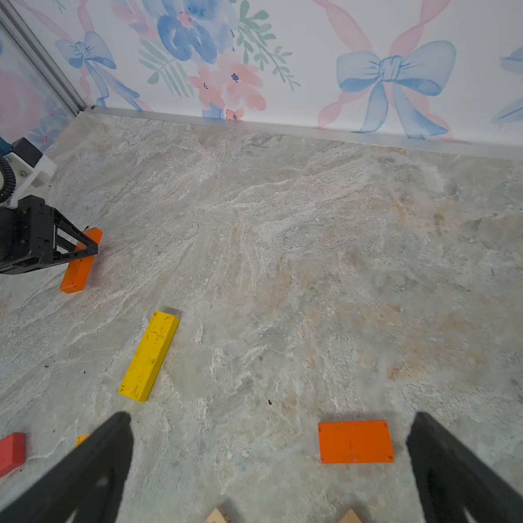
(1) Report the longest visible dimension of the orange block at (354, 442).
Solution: around 60 mm
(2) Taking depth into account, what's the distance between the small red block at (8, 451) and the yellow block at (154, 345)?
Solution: around 179 mm
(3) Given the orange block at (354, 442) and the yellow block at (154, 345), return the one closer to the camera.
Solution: the orange block
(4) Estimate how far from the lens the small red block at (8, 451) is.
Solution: around 312 mm
